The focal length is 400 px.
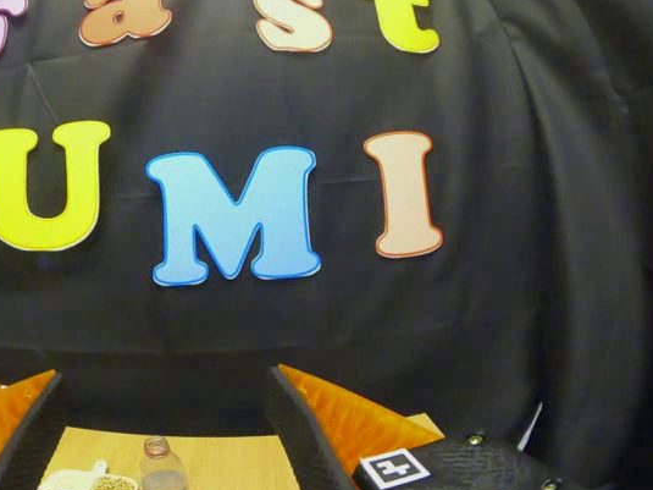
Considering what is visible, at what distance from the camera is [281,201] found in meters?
0.822

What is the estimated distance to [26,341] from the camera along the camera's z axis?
0.670 meters

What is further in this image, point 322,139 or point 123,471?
point 322,139

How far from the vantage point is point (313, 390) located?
142 millimetres

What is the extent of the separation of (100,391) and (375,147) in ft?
2.883

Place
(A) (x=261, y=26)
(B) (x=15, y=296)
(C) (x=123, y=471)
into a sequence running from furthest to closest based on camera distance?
(A) (x=261, y=26) → (B) (x=15, y=296) → (C) (x=123, y=471)

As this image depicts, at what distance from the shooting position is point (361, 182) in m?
0.868

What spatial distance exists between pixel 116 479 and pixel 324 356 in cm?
50.1

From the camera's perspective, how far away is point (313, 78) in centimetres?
85.8

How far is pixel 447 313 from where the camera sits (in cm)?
90.2

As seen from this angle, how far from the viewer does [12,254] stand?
2.142ft

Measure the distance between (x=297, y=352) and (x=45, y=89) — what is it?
0.897 m

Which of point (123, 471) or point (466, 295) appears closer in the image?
point (123, 471)

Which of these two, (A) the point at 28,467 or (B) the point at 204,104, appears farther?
(B) the point at 204,104

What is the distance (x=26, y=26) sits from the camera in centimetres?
63.3

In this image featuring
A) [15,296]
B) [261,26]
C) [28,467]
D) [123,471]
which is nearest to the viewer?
[28,467]

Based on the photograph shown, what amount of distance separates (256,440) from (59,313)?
0.524 meters

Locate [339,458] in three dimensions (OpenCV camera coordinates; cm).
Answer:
(1.1, 6.6, 9.6)

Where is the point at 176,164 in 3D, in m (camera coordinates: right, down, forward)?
(-0.310, -0.193, 0.768)

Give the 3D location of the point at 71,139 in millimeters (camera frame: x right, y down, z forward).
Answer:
(-541, -262, 696)

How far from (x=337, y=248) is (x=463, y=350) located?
0.441 metres

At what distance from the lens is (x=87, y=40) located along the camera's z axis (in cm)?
70.6

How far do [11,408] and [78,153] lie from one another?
31.59 inches
